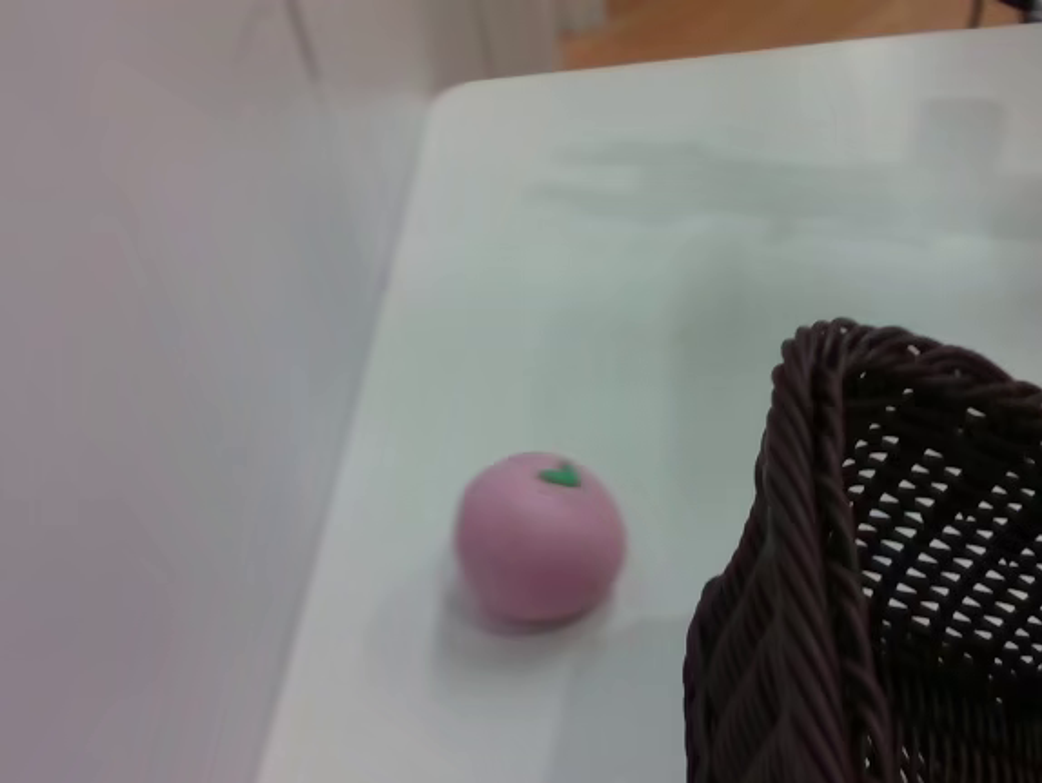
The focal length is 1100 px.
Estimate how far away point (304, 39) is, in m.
0.507
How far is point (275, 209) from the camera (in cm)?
45.7
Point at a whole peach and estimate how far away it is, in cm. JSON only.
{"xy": [541, 538], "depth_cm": 39.1}
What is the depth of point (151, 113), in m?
0.363
